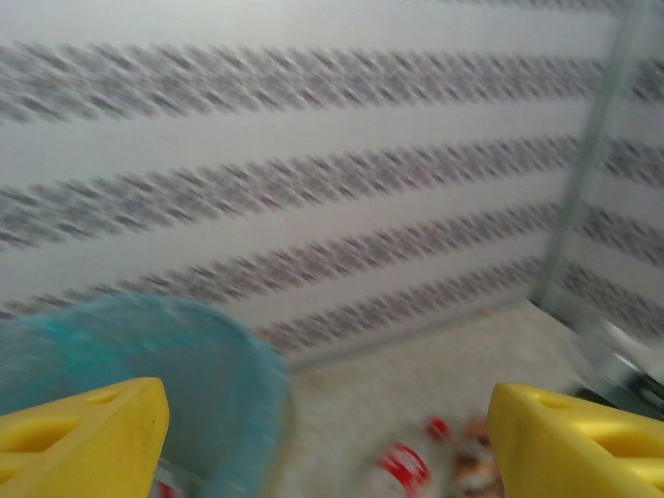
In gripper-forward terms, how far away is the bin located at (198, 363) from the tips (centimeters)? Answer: 24.8 cm ahead.
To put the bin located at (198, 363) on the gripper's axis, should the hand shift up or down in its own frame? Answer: You'd move down.
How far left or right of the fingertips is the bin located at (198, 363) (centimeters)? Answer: Probably 13.0 cm left.
